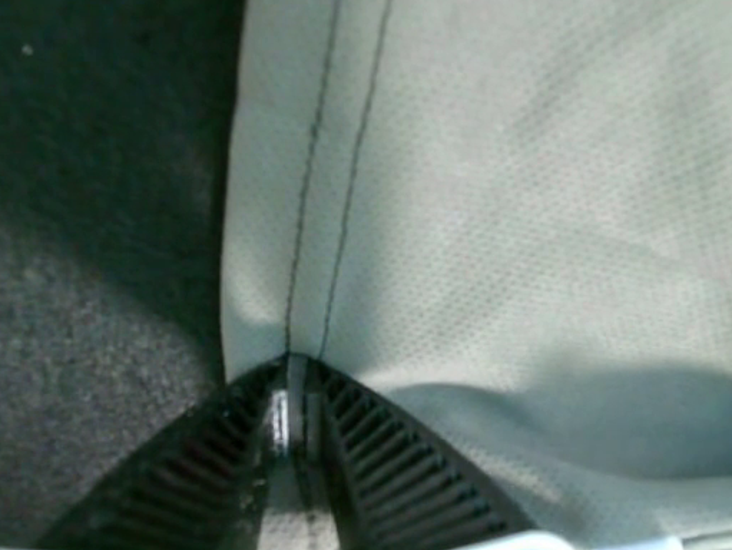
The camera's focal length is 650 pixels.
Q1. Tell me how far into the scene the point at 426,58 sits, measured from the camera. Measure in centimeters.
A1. That's 11.8cm.

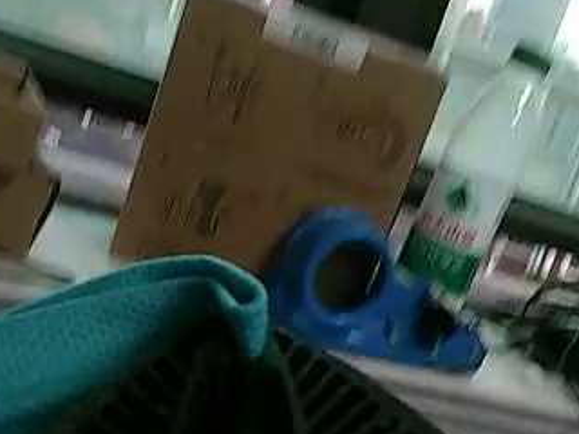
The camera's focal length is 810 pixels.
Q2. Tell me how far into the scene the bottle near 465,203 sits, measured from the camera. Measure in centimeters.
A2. That's 61.7cm.

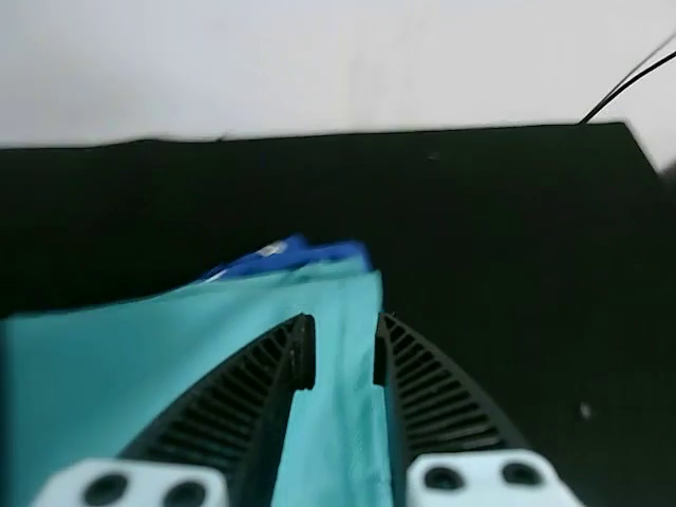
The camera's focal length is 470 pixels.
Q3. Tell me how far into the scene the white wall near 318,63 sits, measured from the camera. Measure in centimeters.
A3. That's 32.8cm.

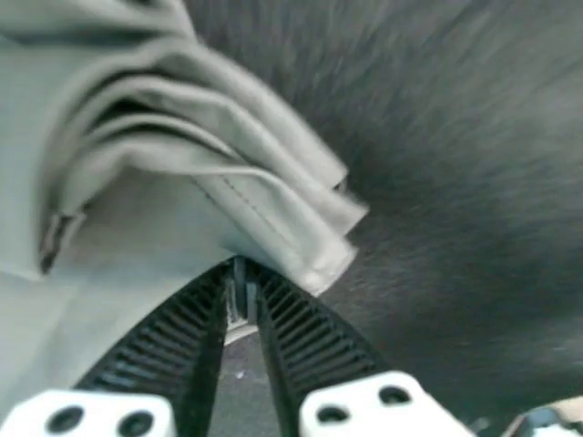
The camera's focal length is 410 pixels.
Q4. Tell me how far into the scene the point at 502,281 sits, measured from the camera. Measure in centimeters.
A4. That's 14.4cm.

